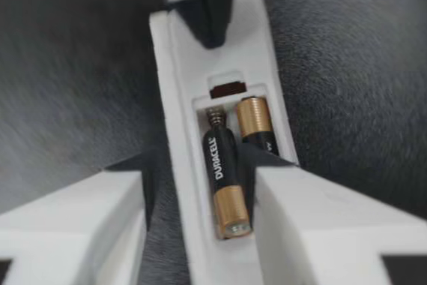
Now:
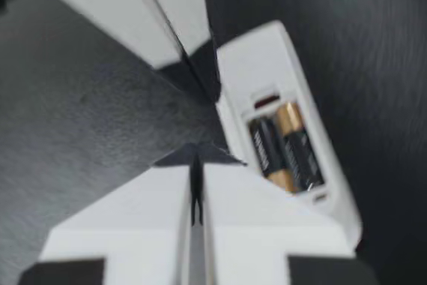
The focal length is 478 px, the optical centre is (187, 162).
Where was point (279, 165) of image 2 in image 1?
[234, 179]
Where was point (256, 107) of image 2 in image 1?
[213, 96]
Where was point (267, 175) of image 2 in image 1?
[214, 188]
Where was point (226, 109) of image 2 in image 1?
[172, 91]
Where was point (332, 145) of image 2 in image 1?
[297, 159]
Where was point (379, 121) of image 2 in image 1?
[357, 140]
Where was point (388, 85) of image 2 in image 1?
[374, 97]
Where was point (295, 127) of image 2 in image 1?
[261, 128]
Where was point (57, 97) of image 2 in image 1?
out of view
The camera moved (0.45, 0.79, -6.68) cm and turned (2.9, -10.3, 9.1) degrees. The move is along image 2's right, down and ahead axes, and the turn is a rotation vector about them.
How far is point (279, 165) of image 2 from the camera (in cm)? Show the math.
Match in image 1: (234, 179)
Lens distortion: small
Corrected for the turn = (234, 179) rotated by (-2.9, 10.3, -9.1) degrees = (327, 189)
Parallax in x = 327 − 279 = 48 px
Pixels from centre = 327 − 187 = 140 px
Depth = (focal length × move right − pixels from centre × move ahead) / parallax = (478 × 0.45 − 140 × (-6.68)) / 48 = (215.1 − (-935.2)) / 48 = 1150.3 / 48 = 24.0 cm
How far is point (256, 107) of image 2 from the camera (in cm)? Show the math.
Match in image 1: (213, 96)
Lens distortion: small
Corrected for the turn = (213, 96) rotated by (-2.9, 10.3, -9.1) degrees = (291, 109)
Parallax in x = 291 − 256 = 35 px
Pixels from centre = 291 − 187 = 104 px
Depth = (focal length × move right − pixels from centre × move ahead) / parallax = (478 × 0.45 − 104 × (-6.68)) / 35 = (215.1 − (-694.72)) / 35 = 909.82 / 35 = 26.0 cm
